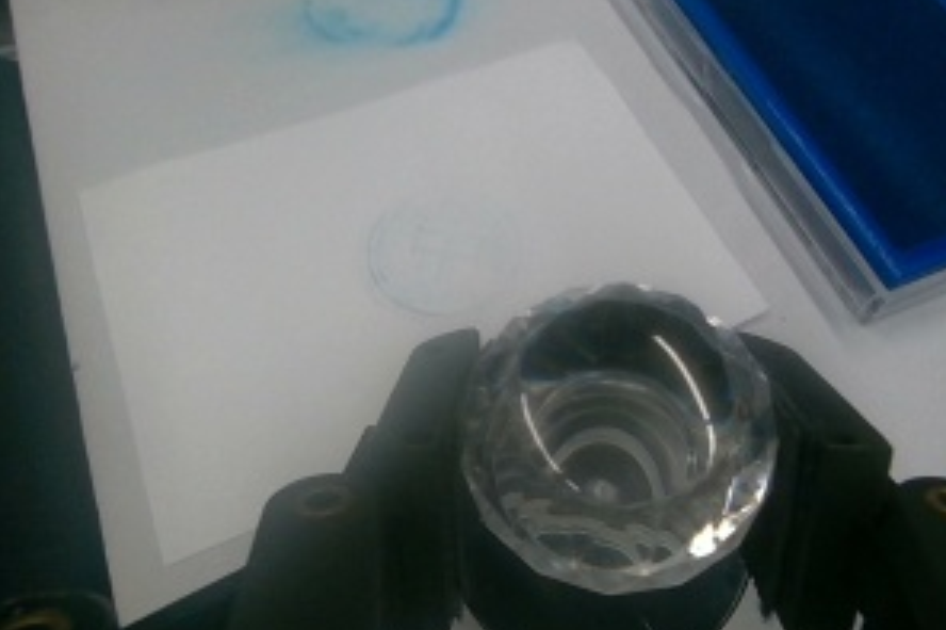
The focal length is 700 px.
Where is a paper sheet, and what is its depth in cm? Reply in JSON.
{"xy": [263, 273], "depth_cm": 17.2}
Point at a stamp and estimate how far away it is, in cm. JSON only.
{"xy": [618, 430], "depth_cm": 8.9}
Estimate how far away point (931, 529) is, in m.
0.07
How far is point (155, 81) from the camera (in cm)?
19.9
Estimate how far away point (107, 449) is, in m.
0.15
